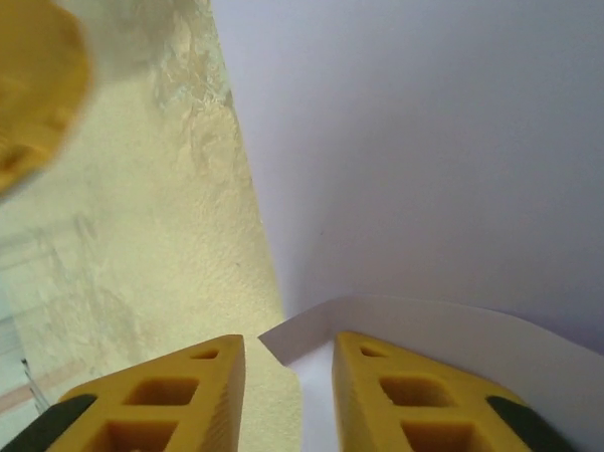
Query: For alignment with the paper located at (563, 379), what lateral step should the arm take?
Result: 4.1 centimeters to the right, roughly.
